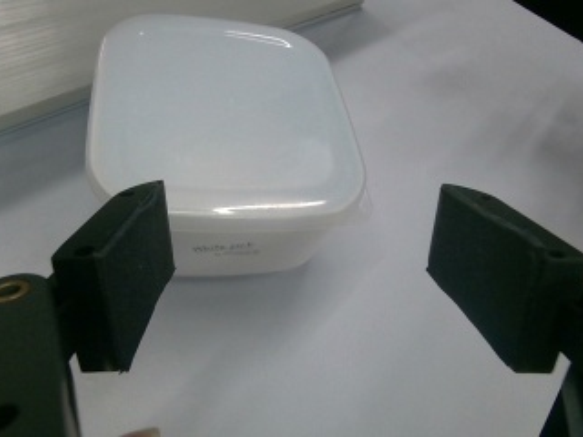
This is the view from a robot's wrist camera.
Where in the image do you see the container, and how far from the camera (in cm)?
221,137, 16 cm
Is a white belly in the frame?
no
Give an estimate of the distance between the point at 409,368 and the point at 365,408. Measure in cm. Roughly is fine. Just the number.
3
